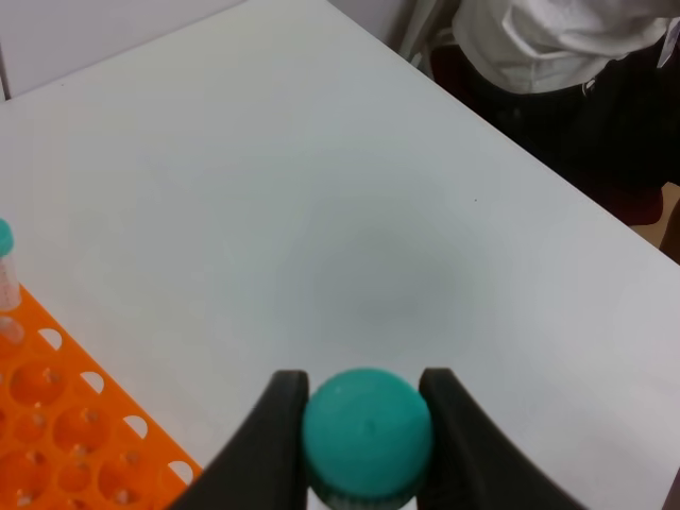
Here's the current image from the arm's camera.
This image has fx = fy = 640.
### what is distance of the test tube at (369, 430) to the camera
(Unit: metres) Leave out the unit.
0.094

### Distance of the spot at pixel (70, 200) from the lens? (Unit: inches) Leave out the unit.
17.4

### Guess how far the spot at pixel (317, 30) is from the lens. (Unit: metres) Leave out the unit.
0.631

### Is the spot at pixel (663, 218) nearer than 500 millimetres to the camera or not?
No.

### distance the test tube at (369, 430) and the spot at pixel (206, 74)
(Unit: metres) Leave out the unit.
0.504

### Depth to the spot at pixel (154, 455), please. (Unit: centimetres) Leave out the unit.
33.5

